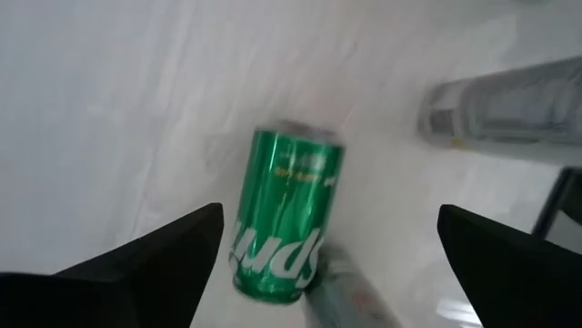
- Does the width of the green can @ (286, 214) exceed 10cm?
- no
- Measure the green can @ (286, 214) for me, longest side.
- approx. 11.0cm
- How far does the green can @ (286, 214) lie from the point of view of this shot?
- approx. 18.1cm
